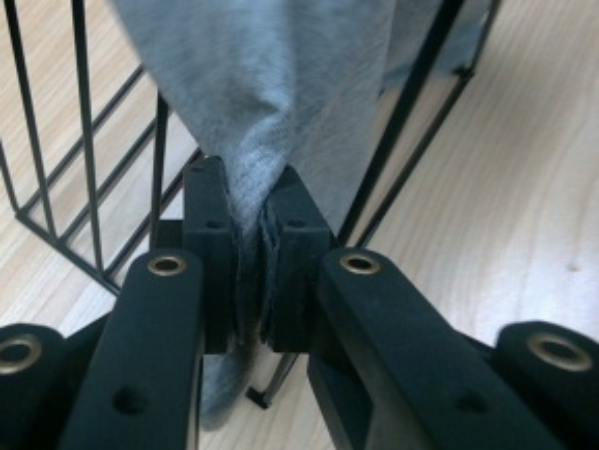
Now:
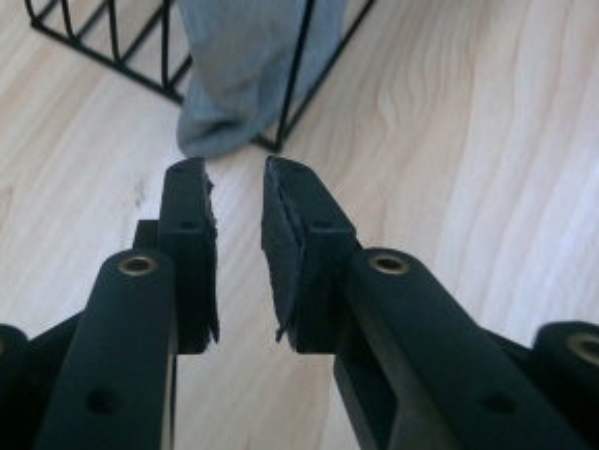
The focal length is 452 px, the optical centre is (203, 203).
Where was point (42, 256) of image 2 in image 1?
out of view
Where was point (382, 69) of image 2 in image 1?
hidden
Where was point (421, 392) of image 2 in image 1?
on the gripper
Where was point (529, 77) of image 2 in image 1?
hidden
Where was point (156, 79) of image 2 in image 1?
hidden
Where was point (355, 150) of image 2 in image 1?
hidden
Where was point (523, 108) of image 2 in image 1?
hidden
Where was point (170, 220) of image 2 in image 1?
on the gripper
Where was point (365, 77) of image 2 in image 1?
hidden
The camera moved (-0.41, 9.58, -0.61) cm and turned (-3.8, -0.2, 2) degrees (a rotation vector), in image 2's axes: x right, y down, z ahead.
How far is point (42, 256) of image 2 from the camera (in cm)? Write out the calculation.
In image 1: out of view, so can't triangulate
Depth ≈ 21.3 cm
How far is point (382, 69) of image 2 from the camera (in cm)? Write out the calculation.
In image 1: hidden, so can't triangulate
Depth ≈ 20.7 cm
